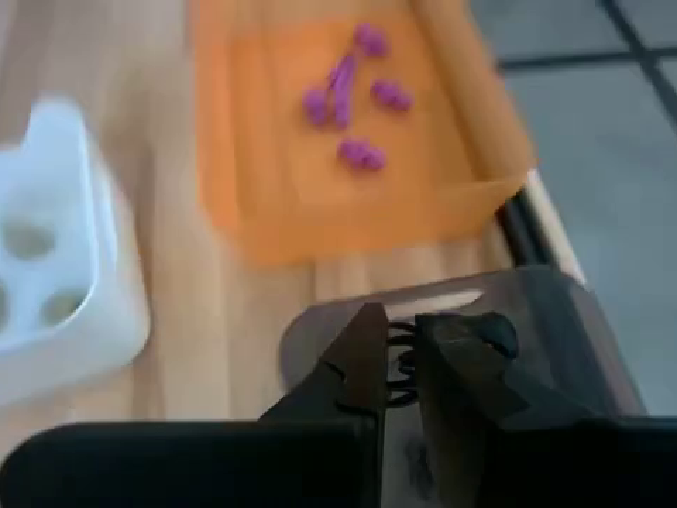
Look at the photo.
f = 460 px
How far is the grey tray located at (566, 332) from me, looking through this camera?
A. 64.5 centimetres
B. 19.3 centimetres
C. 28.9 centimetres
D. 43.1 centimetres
B. 19.3 centimetres
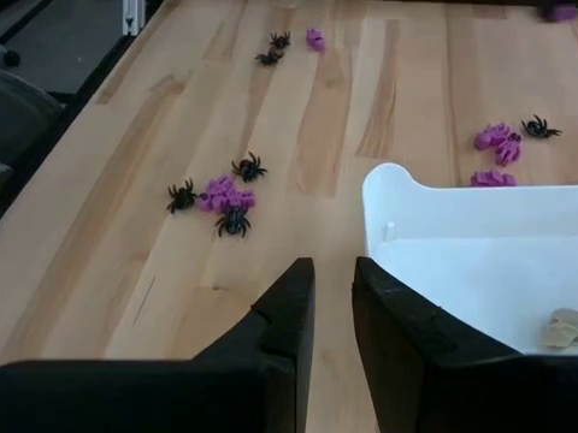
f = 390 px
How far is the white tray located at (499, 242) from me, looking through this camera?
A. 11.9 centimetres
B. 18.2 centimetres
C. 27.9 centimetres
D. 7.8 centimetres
C. 27.9 centimetres
